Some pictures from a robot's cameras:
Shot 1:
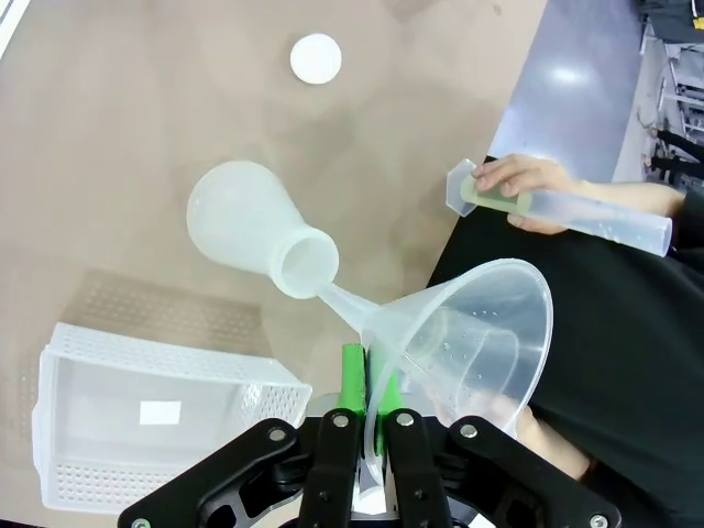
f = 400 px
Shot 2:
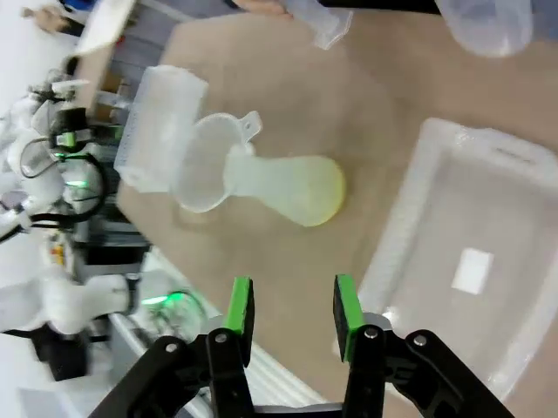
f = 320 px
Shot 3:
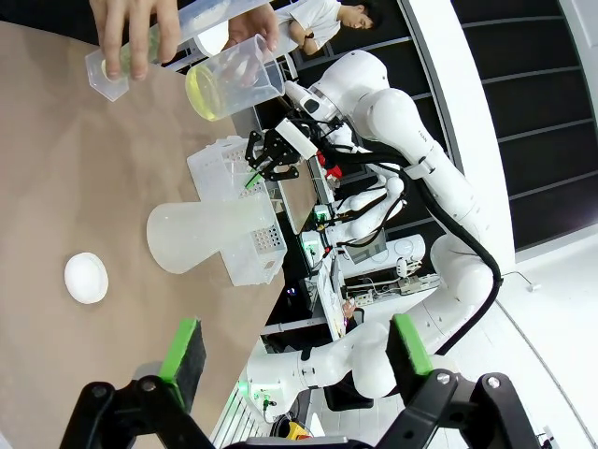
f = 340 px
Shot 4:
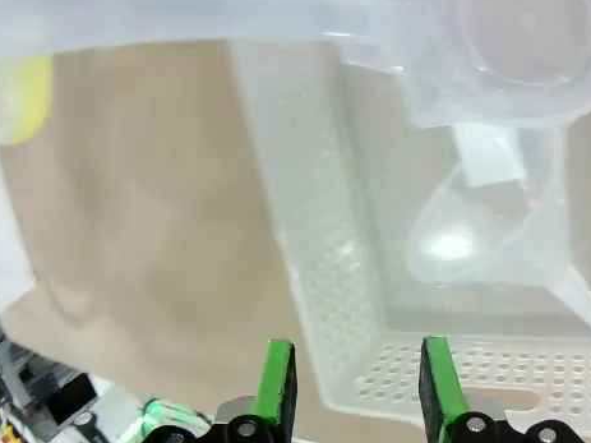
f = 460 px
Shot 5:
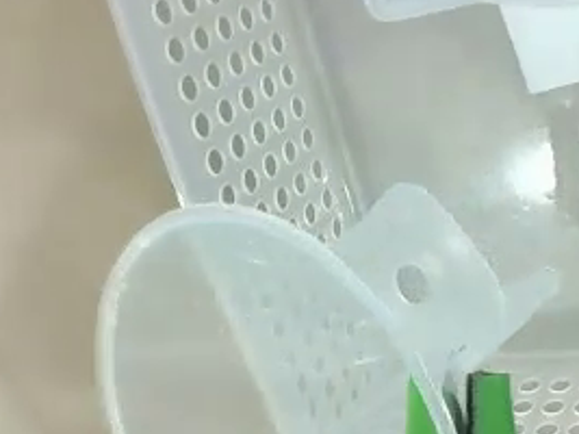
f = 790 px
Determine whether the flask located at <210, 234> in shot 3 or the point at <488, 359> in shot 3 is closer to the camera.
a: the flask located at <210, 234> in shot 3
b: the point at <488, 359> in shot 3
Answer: a
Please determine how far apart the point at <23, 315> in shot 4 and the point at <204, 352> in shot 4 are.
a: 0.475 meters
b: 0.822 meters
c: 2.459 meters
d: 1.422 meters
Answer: a
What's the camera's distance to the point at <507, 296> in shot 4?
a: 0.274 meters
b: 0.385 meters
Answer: a
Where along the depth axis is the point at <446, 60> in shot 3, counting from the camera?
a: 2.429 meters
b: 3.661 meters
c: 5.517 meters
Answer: b
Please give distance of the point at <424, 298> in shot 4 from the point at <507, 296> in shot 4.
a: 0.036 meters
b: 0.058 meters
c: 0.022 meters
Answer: b
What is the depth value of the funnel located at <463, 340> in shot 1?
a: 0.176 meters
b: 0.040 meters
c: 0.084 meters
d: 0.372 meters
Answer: a
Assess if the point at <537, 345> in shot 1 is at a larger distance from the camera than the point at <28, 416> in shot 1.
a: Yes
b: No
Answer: b
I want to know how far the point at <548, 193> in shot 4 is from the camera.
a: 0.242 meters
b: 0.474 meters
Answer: a
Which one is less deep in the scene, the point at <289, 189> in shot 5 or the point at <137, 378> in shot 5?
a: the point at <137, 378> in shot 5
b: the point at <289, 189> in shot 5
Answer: a
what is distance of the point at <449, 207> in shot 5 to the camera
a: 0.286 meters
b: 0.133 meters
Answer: a
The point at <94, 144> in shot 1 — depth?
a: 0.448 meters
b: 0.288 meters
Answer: b
